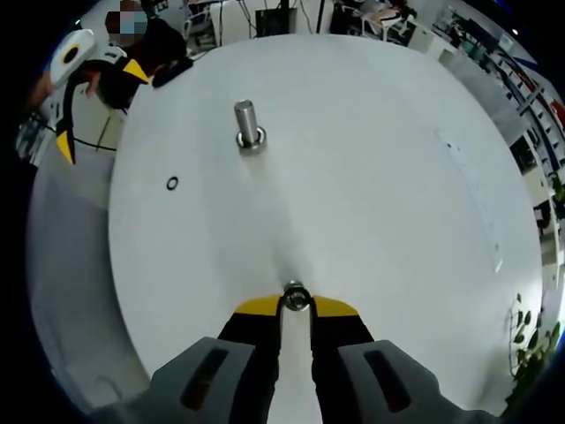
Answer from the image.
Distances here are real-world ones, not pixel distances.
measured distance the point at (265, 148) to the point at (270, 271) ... 5.4 in
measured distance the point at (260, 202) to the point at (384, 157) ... 6.5 in
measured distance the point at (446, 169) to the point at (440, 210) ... 3.3 in
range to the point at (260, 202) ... 7.5 in
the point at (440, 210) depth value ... 7.6 in
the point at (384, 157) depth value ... 8.3 in
